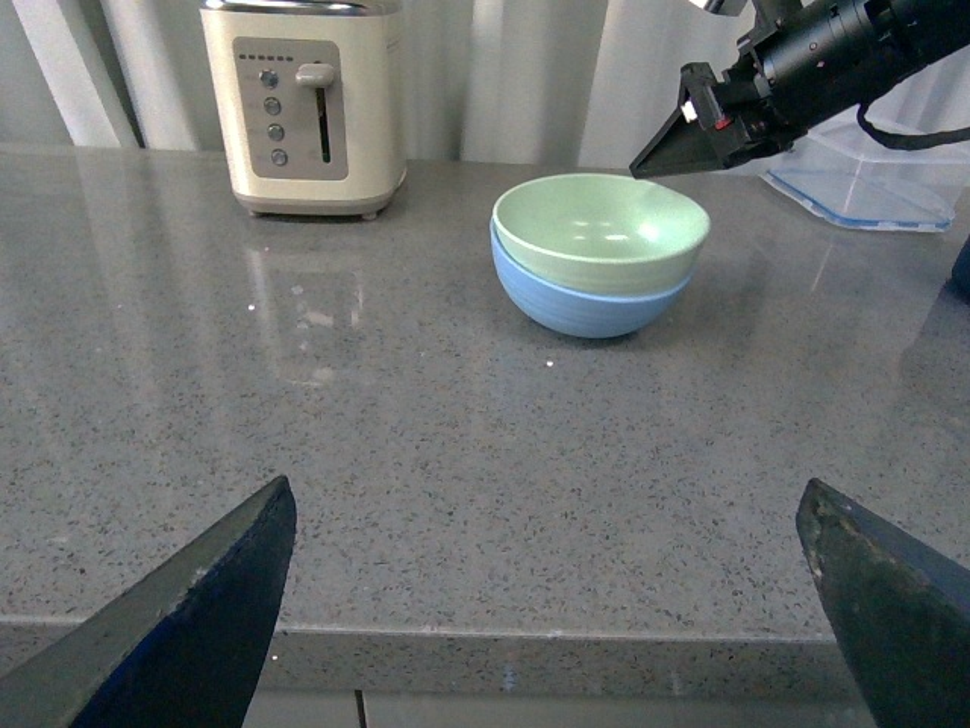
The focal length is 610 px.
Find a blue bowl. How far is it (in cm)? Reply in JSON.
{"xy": [570, 311], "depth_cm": 37.2}
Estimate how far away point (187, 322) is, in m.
0.41
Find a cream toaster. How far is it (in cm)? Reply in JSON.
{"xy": [305, 69], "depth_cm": 47.8}
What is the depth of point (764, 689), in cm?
23.2
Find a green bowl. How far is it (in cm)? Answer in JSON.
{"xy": [597, 234], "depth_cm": 45.5}
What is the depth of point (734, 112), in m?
0.35
